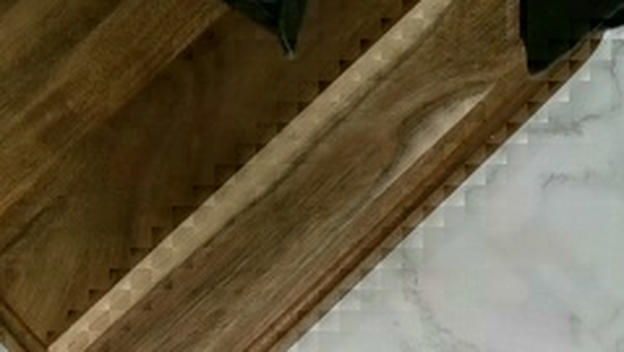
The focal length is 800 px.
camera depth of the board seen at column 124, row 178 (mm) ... 441
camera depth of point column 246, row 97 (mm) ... 448
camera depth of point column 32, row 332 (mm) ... 425
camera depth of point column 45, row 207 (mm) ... 437
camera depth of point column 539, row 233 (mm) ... 457
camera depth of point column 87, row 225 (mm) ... 436
